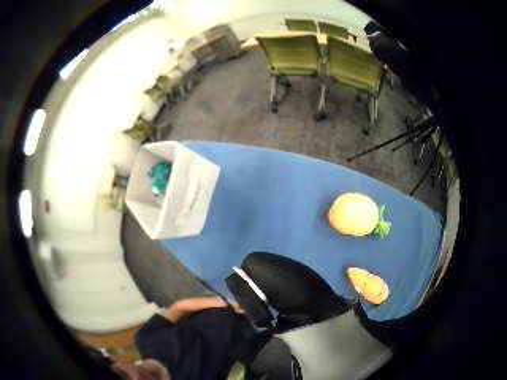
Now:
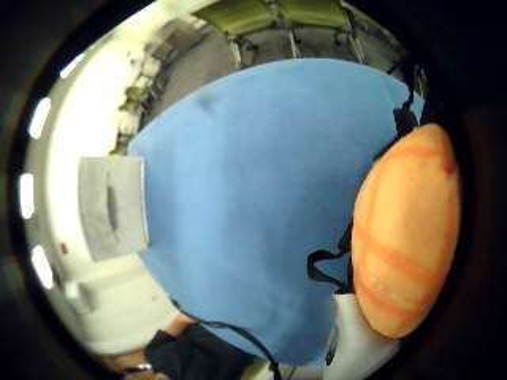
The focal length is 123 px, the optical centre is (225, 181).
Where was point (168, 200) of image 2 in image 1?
[243, 201]
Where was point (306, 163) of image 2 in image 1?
[320, 201]
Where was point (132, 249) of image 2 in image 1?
[189, 230]
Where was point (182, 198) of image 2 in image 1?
[259, 202]
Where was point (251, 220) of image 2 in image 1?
[296, 217]
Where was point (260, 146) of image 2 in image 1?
[307, 191]
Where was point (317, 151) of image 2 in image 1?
[324, 198]
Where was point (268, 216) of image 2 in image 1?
[304, 216]
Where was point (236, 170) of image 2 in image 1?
[295, 197]
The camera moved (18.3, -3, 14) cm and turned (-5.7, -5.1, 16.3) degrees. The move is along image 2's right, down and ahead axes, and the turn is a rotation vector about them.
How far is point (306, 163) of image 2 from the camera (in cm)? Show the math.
In image 1: (320, 201)
Lens distortion: too large to triangulate
Depth by eye ≈ 8.0 cm
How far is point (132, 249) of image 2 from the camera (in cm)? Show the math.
In image 1: (189, 230)
Lens distortion: too large to triangulate
Depth by eye ≈ 21.9 cm
